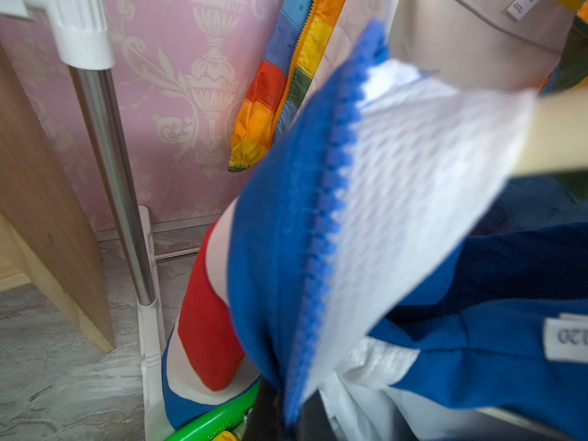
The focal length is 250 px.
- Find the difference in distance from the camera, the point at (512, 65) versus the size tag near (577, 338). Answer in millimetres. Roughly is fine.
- about 154 mm
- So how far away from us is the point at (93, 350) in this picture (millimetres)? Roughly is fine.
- about 348 mm
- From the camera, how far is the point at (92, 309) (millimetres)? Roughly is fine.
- about 295 mm
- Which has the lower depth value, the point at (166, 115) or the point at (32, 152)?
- the point at (32, 152)
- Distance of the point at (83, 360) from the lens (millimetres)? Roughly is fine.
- about 338 mm
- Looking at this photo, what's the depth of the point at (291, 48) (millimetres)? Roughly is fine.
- about 338 mm
